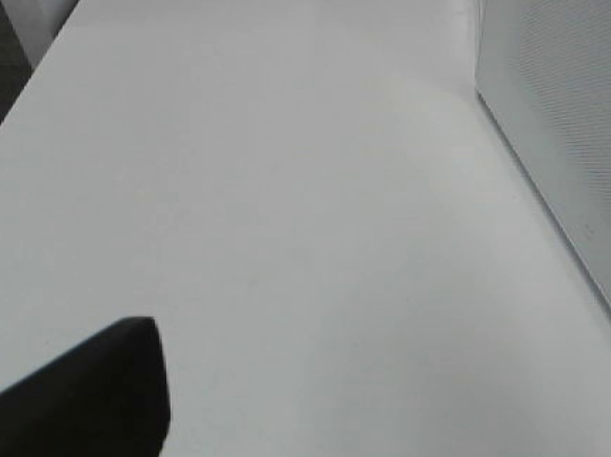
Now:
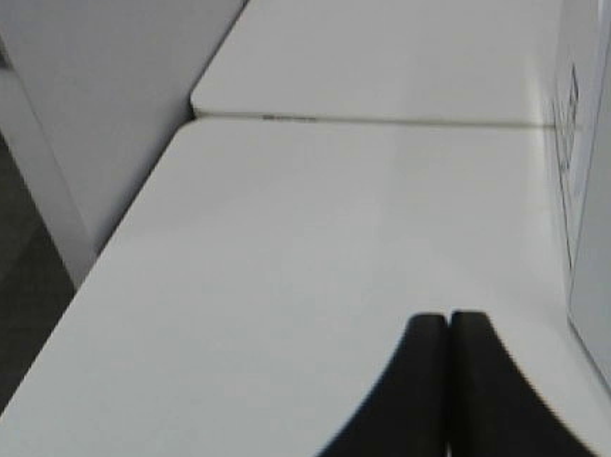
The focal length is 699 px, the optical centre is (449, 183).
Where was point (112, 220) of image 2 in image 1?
[64, 12]
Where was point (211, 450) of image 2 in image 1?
[174, 181]
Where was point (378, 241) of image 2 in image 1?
[314, 35]
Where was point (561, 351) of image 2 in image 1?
[469, 118]
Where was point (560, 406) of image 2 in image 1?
[465, 155]
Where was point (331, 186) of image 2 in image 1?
out of view
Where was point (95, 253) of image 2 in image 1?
[51, 35]
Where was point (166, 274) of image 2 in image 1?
[121, 55]
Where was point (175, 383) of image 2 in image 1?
[138, 136]
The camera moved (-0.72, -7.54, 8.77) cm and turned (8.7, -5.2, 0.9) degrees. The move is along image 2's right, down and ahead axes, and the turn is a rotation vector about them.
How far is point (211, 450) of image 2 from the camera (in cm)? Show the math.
Match in image 1: (174, 181)
Lens distortion: small
With the camera's turn undone = (174, 181) rotated by (-8.7, 5.2, -0.9) degrees = (243, 290)
Shift in y = 290 - 450 = -160 px
Pixels from centre = 290 - 183 = 107 px
Depth = (focal length * move down - pixels from centre * move ahead) / shift = (699 * (-7.54) - 107 * 8.77) / (-160) = (-5270.46 - 938.39) / (-160) = -6208.85 / (-160) = 38.8 cm
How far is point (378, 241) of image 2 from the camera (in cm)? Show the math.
Match in image 1: (314, 35)
Lens distortion: small
With the camera's turn undone = (314, 35) rotated by (-8.7, 5.2, -0.9) degrees = (380, 146)
Shift in y = 146 - 241 = -95 px
Pixels from centre = 146 - 183 = -37 px
Depth = (focal length * move down - pixels from centre * move ahead) / shift = (699 * (-7.54) - (-37) * 8.77) / (-95) = (-5270.46 - (-324.49)) / (-95) = -4945.97 / (-95) = 52.1 cm
